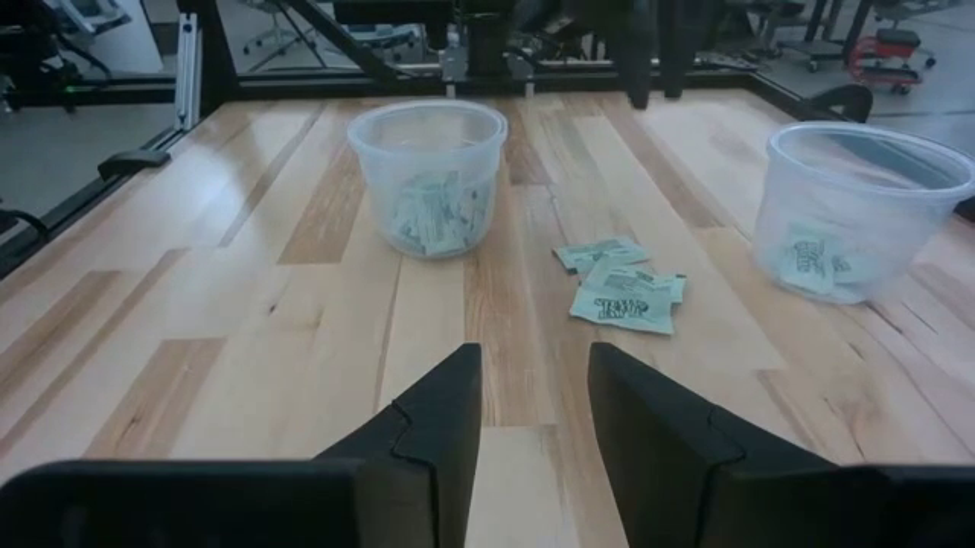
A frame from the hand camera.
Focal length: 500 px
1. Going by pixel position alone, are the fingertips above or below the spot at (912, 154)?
below
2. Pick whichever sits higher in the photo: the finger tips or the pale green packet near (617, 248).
the pale green packet near (617, 248)
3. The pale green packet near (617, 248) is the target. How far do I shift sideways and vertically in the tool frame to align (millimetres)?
right: 83 millimetres and down: 54 millimetres
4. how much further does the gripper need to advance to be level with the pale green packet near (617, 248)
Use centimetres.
25.2 centimetres
